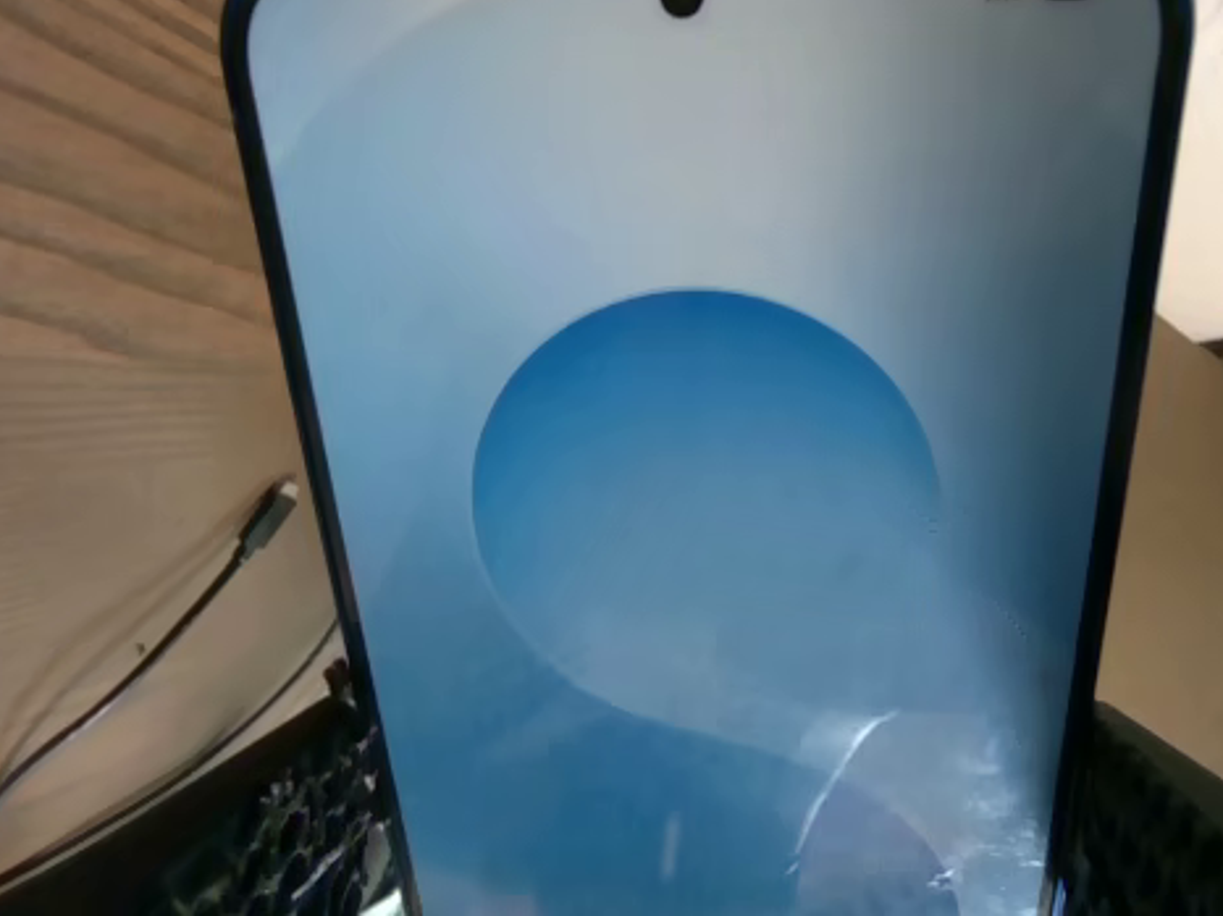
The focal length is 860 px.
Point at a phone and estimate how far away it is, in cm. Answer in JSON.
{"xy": [712, 224], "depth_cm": 7.4}
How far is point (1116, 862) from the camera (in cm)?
8.1
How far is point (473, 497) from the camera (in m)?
0.083
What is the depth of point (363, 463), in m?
0.082
